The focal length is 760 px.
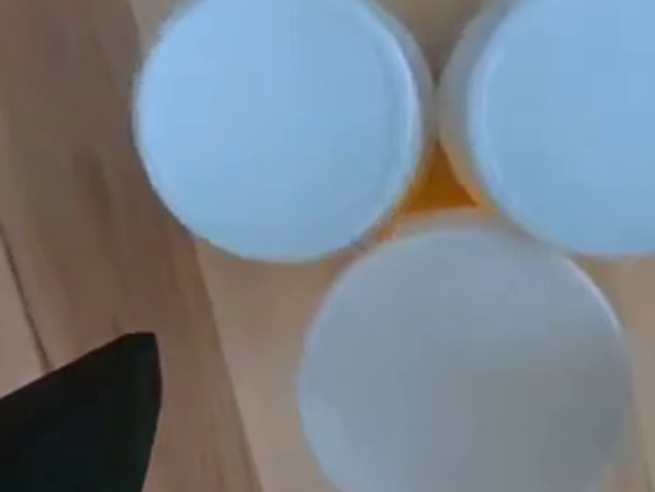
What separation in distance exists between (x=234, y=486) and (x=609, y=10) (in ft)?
0.454

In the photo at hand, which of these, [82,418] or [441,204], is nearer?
[82,418]

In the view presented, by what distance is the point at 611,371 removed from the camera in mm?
98

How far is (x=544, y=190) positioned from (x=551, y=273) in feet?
0.040

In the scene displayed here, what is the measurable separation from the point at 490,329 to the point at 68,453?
0.053m

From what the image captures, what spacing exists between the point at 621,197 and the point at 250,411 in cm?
11.1

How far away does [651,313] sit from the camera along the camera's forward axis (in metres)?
0.161

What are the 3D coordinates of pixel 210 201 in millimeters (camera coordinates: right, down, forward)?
(-14, -6, 95)

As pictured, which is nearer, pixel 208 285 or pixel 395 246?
pixel 395 246

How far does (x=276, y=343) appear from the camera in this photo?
0.172 m

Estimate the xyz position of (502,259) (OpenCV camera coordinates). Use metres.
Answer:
(0.023, 0.002, 0.097)

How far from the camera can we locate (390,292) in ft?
0.324

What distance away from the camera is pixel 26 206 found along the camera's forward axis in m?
0.173

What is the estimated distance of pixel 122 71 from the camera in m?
0.165

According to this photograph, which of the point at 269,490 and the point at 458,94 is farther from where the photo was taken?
the point at 269,490

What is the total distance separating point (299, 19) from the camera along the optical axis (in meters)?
0.090

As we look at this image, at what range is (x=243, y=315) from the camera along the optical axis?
0.565 feet

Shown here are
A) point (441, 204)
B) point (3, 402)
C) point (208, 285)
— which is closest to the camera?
point (3, 402)

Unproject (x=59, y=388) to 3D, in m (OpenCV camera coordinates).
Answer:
(-0.030, 0.016, 0.088)

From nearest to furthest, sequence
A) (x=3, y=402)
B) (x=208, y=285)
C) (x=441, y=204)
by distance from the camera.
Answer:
(x=3, y=402) < (x=441, y=204) < (x=208, y=285)

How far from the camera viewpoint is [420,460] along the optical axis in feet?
0.338
